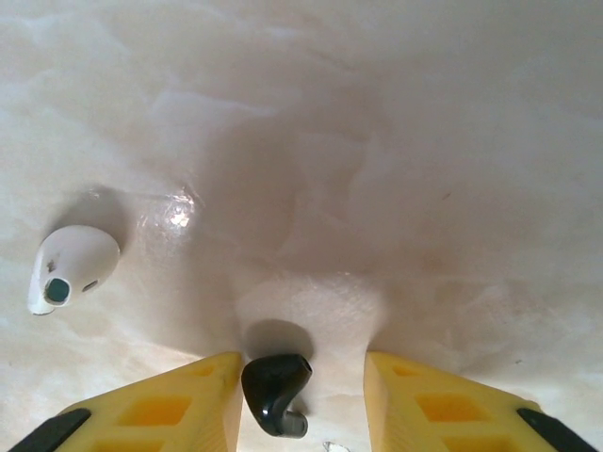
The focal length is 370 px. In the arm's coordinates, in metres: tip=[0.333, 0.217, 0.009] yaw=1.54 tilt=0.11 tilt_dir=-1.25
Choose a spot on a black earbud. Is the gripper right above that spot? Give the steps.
Black earbud: at (274, 390)
Where the gripper would land: (304, 369)
Gap right in the picture ≈ -0.006 m
Gap up in the picture ≈ 0.001 m
Picture right, in the arm's axes = (cos(yaw), sin(yaw)) = (cos(1.54), sin(1.54)) = (0.031, 1.000)
Picture up, in the arm's axes = (-sin(yaw), cos(yaw)) = (-1.000, 0.031)
Move = gap right · picture right + gap up · picture up = -0.006 · (0.031, 1.000) + 0.001 · (-1.000, 0.031) = (-0.001, -0.006) m
Target = tip + move = (0.333, 0.217) + (-0.001, -0.006) = (0.332, 0.211) m
Length of the move = √((-0.001)² + (-0.006)²) = 0.006 m
Lined up (within 0.02 m)? 0.006 < 0.02, so yes
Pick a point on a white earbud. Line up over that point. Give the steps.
White earbud: at (71, 266)
Where the gripper would land: (304, 369)
Gap right in the picture ≈ -0.041 m
Gap up in the picture ≈ 0.038 m
Picture right, in the arm's axes = (cos(yaw), sin(yaw)) = (cos(1.54), sin(1.54)) = (0.031, 1.000)
Picture up, in the arm's axes = (-sin(yaw), cos(yaw)) = (-1.000, 0.031)
Move = gap right · picture right + gap up · picture up = -0.041 · (0.031, 1.000) + 0.038 · (-1.000, 0.031) = (-0.039, -0.040) m
Target = tip + move = (0.333, 0.217) + (-0.039, -0.040) = (0.294, 0.177) m
Length of the move = √((-0.039)² + (-0.040)²) = 0.056 m
Already lined up (within 0.02 m)? 0.056 ≥ 0.02, so no
